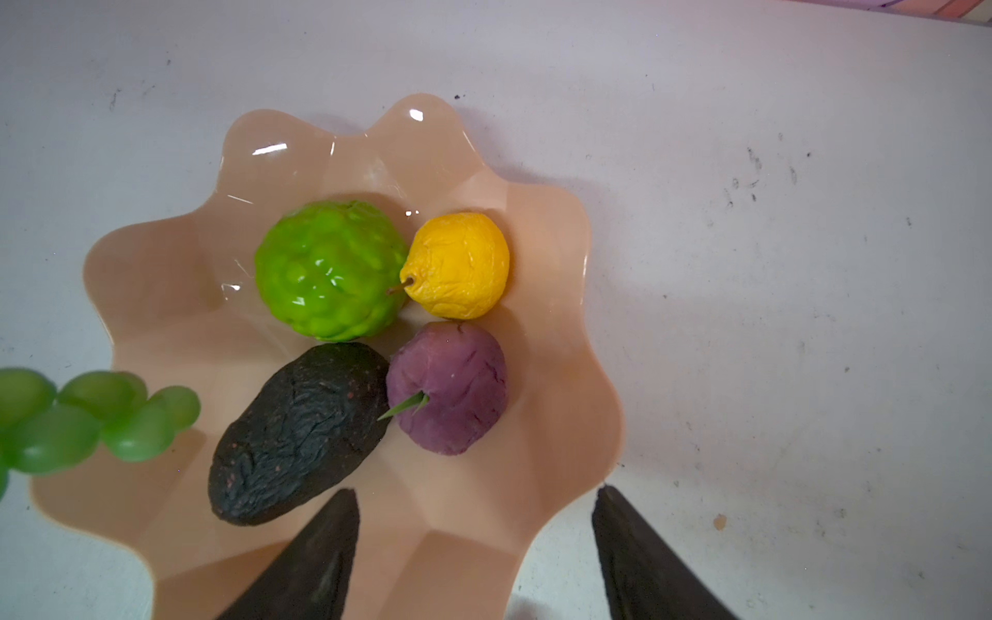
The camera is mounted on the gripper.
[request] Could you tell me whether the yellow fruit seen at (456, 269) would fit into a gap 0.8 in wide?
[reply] no
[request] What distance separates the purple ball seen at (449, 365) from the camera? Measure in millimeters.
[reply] 149 mm
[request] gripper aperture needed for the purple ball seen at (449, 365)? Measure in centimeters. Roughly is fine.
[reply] 6 cm
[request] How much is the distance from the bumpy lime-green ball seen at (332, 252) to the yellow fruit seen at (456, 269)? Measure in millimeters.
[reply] 55 mm
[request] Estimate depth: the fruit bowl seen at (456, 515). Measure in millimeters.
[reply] 162 mm
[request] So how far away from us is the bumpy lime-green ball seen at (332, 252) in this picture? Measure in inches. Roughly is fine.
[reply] 6 in
